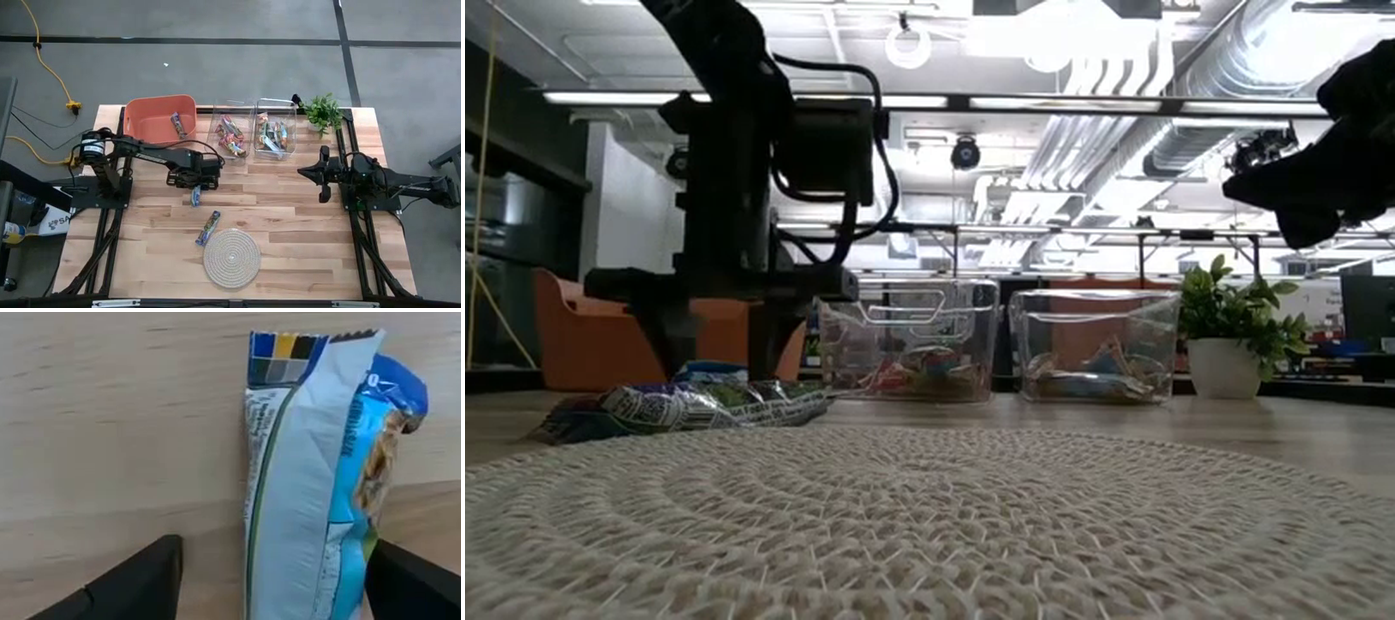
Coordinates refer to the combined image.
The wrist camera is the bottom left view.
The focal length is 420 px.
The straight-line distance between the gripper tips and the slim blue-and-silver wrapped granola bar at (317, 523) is 39 mm.
